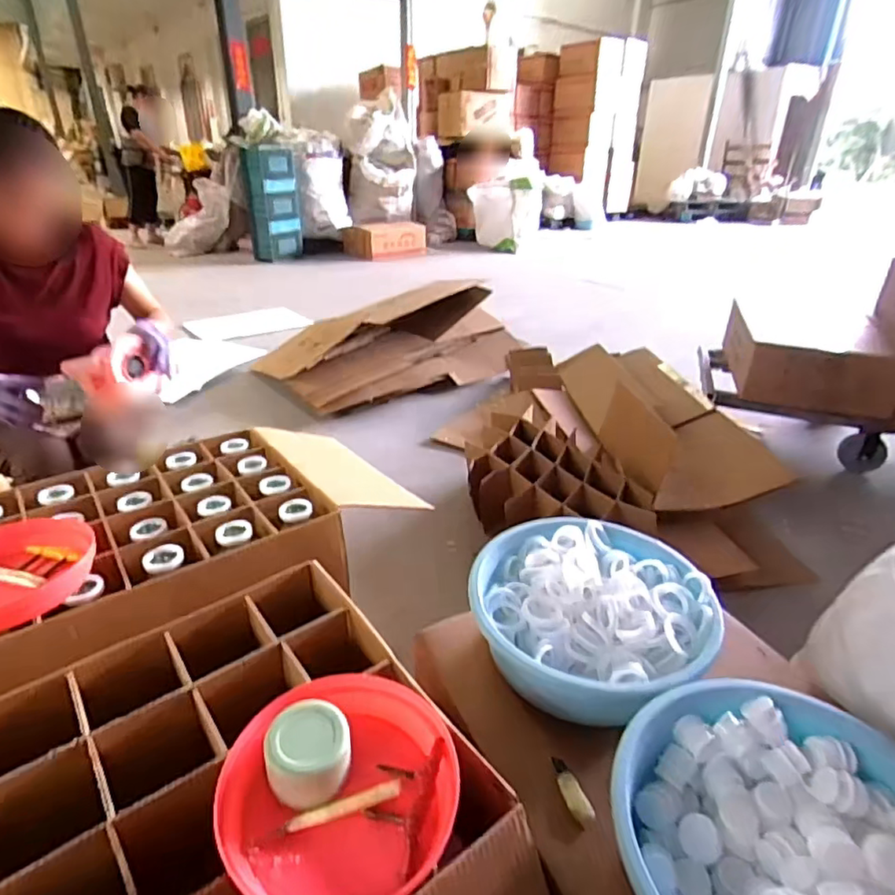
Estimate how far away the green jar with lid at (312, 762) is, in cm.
60.3
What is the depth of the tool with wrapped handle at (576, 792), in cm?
78.8
